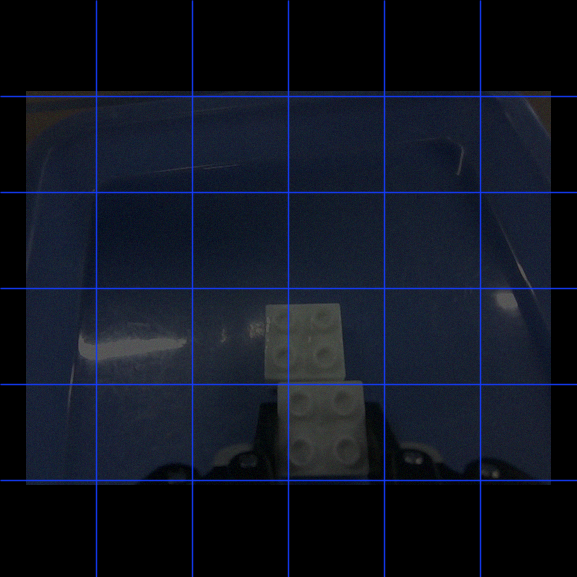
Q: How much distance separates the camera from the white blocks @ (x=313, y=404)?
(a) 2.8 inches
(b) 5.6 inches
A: (b)
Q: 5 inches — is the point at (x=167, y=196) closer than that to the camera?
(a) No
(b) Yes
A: (a)
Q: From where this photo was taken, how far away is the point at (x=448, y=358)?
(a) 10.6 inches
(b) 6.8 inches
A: (b)
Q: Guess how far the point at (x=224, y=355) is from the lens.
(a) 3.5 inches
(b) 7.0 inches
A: (b)
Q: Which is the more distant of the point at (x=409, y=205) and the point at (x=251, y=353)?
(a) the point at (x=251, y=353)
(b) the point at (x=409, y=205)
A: (b)
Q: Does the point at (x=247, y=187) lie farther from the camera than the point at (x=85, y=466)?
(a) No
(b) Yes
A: (b)
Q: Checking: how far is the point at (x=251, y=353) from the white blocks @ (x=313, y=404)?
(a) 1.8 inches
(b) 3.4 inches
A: (a)
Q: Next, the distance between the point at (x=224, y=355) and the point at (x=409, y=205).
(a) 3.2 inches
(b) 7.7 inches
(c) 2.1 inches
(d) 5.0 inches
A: (d)
